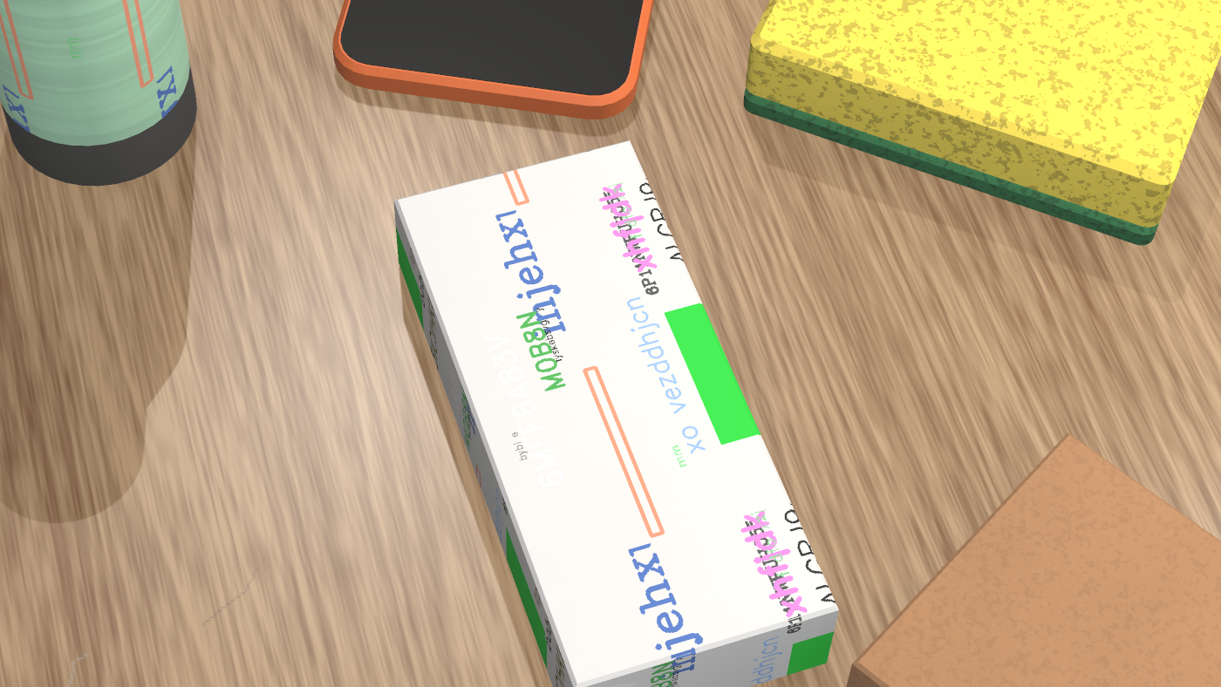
distance from camera to the spot at [592, 660]?
a) 0.46 meters
b) 0.21 meters
a)
distance from camera to the box at [610, 431]?
a) 0.49 meters
b) 0.24 meters
a)
distance from camera to the spot at [876, 26]?
a) 1.13 meters
b) 0.27 meters
c) 0.13 meters
d) 0.55 meters
d)
distance from camera to the spot at [907, 15]?
a) 0.80 meters
b) 0.55 meters
b)
distance from camera to the spot at [621, 563]?
a) 2.42 meters
b) 0.81 meters
c) 0.47 meters
d) 1.40 meters
c)
distance from camera to the spot at [784, 580]?
a) 0.27 meters
b) 0.15 meters
c) 0.08 meters
d) 0.47 meters
d)
the depth at the spot at [714, 179]?
a) 0.31 meters
b) 0.56 meters
c) 0.09 meters
d) 0.17 meters
b)
